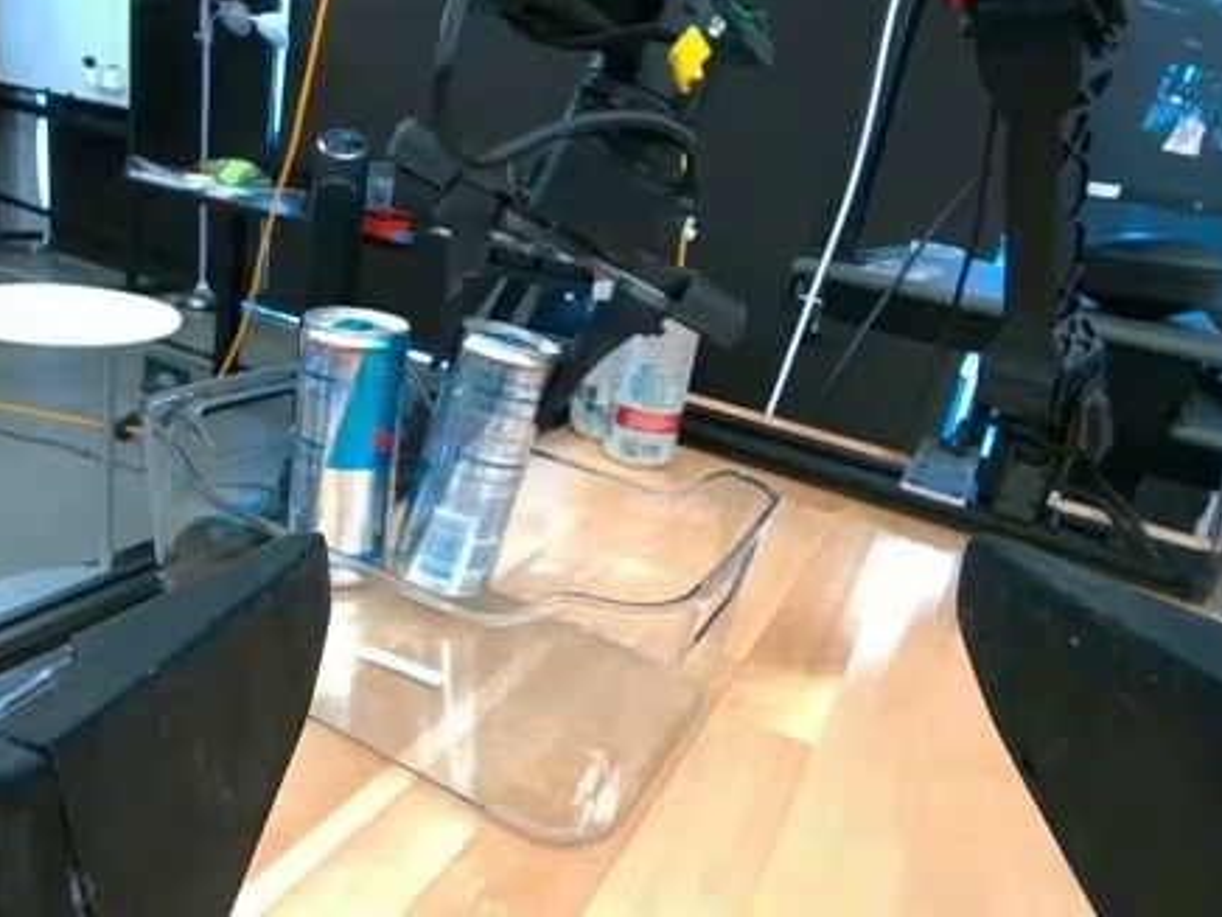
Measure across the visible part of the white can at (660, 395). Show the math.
Real span ≈ 5.4 cm
Edge pixels: (617, 385), (685, 401)
Apparent span = sqrt((685 - 617)^2 + (401 - 385)^2) = 70 px
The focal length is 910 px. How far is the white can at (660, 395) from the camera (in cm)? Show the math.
Depth = focal length * real span / apparent span = 910 * 5.4 / 70 = 70.2 cm
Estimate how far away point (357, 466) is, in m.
0.404
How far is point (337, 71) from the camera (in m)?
2.844
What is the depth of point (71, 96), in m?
3.690
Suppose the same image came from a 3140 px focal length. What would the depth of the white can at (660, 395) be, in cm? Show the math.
Depth = focal length * real span / apparent span = 3140 * 5.4 / 70 = 242.2 cm
